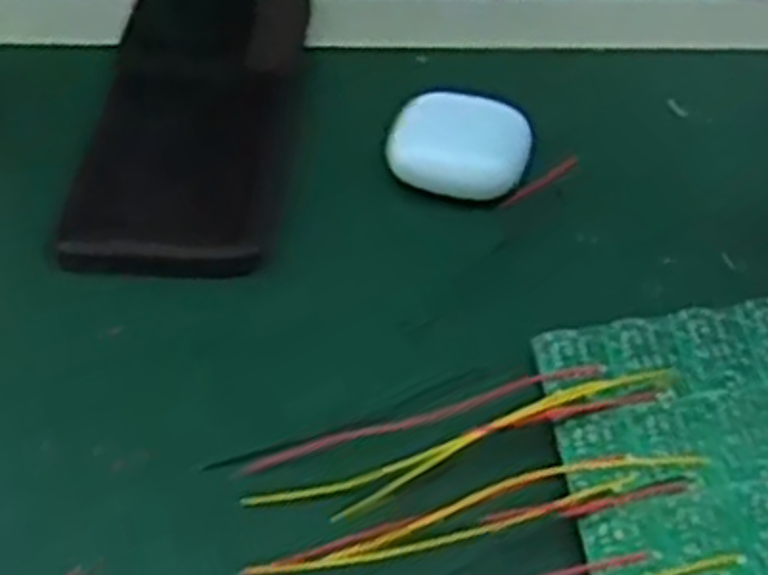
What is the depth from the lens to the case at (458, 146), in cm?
50.8
